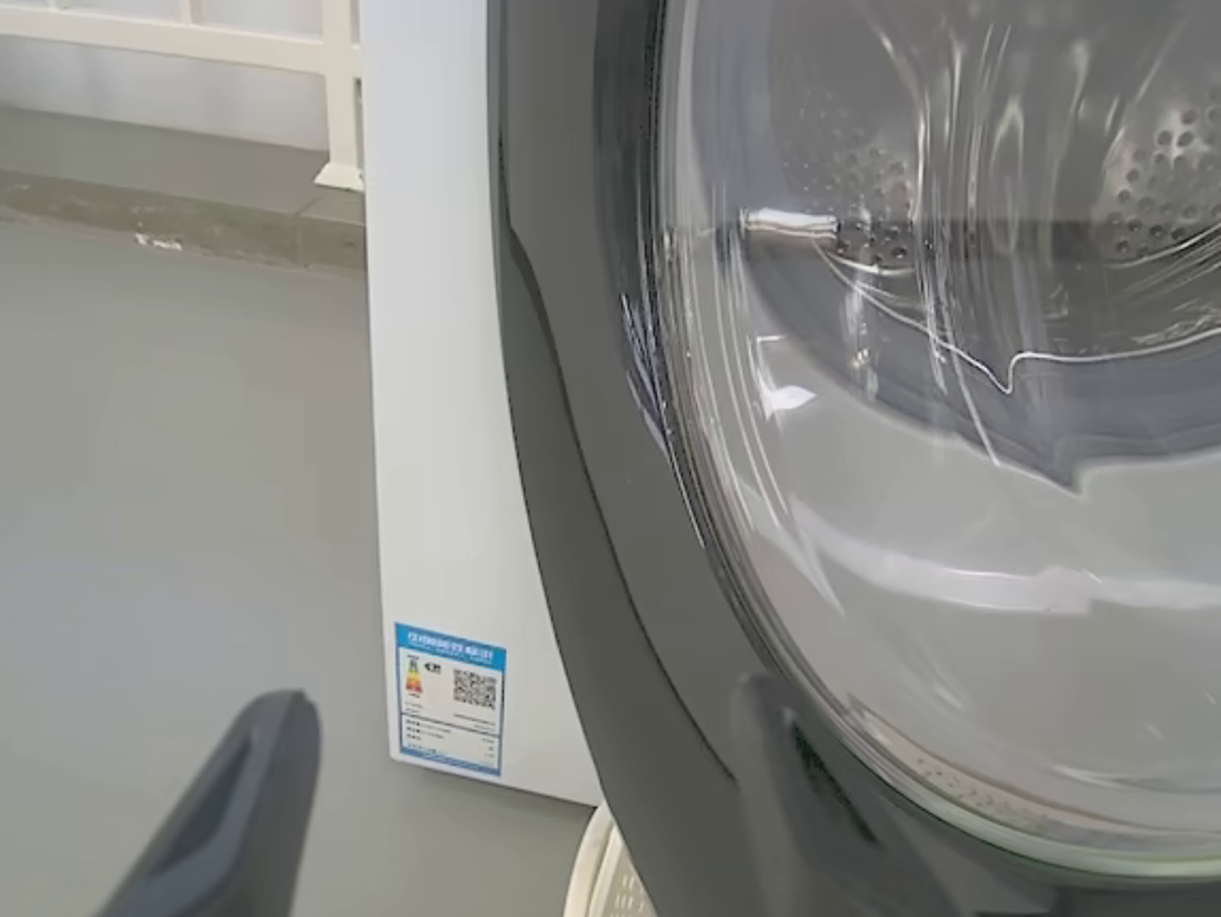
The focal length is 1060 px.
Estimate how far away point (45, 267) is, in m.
1.124
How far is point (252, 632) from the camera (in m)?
0.713
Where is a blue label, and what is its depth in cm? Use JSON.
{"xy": [449, 698], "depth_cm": 58.0}
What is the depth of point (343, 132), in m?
1.166
